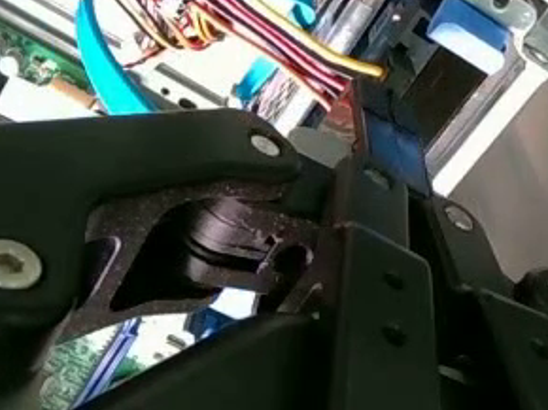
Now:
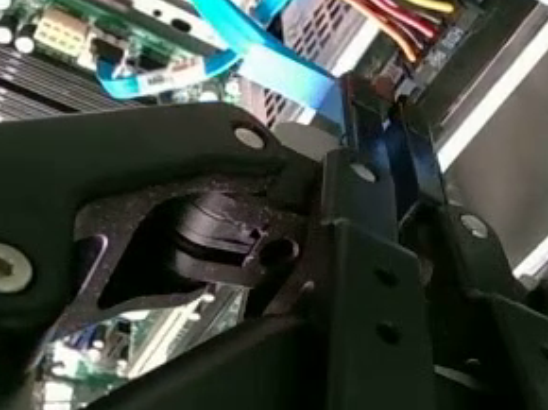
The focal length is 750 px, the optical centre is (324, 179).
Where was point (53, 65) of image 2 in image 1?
hidden
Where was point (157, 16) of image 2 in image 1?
[165, 94]
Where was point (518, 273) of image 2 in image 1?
hidden
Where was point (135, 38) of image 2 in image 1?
hidden
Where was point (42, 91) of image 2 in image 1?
hidden
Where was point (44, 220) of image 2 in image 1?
on the gripper
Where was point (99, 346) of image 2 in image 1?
out of view
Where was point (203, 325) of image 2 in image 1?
out of view
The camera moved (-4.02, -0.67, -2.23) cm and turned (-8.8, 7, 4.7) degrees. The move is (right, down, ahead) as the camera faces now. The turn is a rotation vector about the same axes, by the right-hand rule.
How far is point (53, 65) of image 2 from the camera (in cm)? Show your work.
Same point in image 1: hidden, so can't triangulate
Depth by eye ≈ 32.5 cm
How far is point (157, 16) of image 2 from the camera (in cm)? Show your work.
Same point in image 1: (165, 94)
Lens distortion: small
Corrected for the turn = (165, 94) rotated by (8.8, -7, -4.7) degrees = (48, -13)
Shift in x = 48 - 157 = -109 px
Pixels from centre = 48 - 324 = -276 px
Depth = (focal length * move right - pixels from centre * move ahead) / shift = (750 * (-4.02) - (-276) * (-2.23)) / (-109) = (-3015 - 615.48) / (-109) = -3630.48 / (-109) = 33.3 cm
